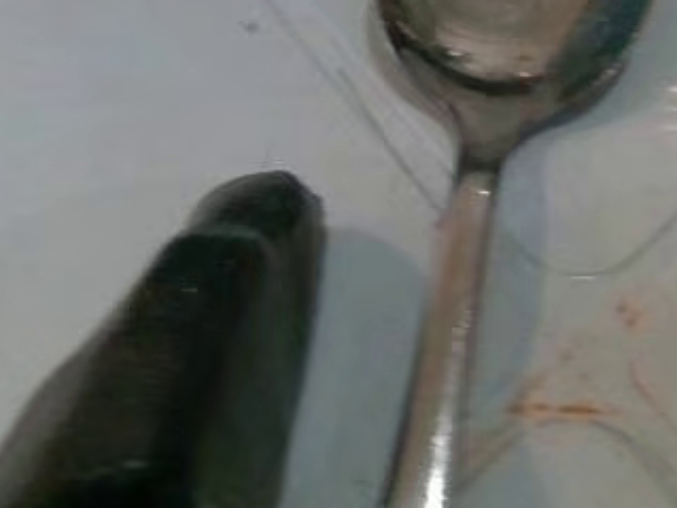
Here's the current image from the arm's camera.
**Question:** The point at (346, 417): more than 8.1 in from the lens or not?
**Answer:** Nope

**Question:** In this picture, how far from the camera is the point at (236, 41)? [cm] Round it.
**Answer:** It's 13 cm away.

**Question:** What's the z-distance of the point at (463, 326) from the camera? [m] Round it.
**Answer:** Maybe 0.10 m.

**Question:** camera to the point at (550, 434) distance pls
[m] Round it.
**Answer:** Somewhere near 0.09 m.

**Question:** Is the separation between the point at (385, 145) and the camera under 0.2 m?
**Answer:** Yep

